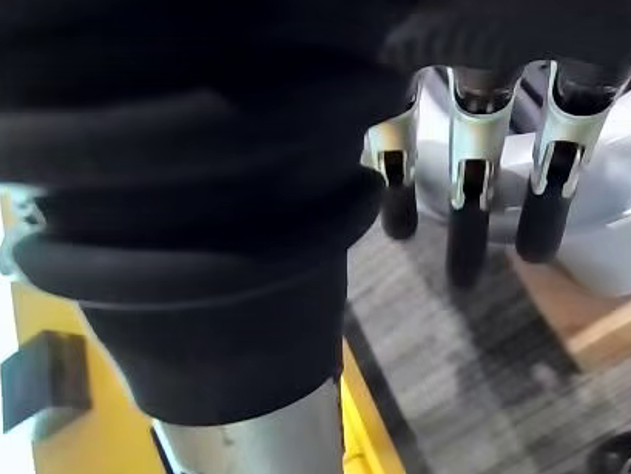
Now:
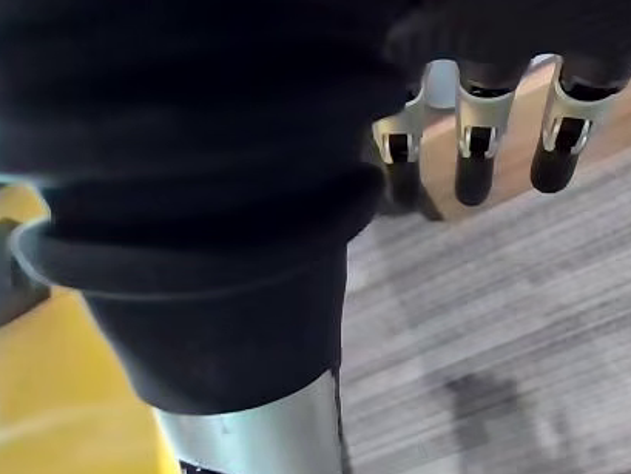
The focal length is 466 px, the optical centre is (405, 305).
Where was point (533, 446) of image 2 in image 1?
out of view
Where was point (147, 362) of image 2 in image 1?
on the gripper
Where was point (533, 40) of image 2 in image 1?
on the gripper
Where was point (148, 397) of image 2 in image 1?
on the gripper
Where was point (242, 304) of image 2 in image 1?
on the gripper
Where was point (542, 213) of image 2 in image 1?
out of view
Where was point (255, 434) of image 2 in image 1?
on the gripper
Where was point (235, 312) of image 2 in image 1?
on the gripper
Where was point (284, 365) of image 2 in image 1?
on the gripper
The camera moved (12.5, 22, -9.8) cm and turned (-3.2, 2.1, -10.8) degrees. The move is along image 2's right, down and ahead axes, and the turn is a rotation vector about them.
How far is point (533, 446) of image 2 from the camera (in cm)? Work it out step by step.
In image 1: out of view, so can't triangulate
Estimated depth ≈ 57.7 cm
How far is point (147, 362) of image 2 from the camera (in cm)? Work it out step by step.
In image 1: it moves with the camera, so can't triangulate
Estimated depth ≈ 7.1 cm
